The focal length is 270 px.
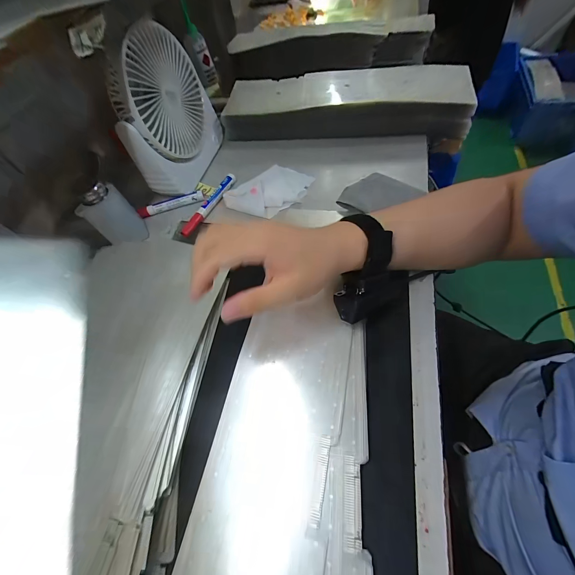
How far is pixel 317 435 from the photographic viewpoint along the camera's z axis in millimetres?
238

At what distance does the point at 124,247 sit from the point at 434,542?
44.0cm

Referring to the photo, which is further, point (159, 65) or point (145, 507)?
point (159, 65)

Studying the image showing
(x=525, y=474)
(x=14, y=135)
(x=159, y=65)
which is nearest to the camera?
(x=525, y=474)

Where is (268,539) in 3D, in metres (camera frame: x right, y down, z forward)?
(-0.015, 0.196, 0.208)

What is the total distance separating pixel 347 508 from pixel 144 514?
170mm

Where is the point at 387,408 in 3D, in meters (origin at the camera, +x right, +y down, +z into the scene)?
(0.099, 0.119, 0.262)

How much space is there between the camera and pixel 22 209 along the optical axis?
0.48m

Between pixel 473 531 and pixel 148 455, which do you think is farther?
pixel 473 531

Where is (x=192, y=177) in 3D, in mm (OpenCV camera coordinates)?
(-191, -221, 537)

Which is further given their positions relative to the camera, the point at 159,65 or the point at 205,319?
the point at 159,65

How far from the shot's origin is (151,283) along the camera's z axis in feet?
1.06

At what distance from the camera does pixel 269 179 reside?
1.452 feet

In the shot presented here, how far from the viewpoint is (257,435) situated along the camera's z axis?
9.90 inches

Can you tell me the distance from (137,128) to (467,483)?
0.65 metres

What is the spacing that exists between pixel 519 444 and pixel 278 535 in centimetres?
29.3

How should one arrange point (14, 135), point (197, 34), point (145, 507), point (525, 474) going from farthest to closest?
1. point (197, 34)
2. point (14, 135)
3. point (525, 474)
4. point (145, 507)

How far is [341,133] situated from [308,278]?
384 mm

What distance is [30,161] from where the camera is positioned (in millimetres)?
449

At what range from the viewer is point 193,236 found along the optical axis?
0.44 metres

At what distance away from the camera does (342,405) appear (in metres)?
0.25

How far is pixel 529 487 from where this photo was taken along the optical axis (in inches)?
11.10

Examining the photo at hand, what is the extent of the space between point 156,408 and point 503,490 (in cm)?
39.1
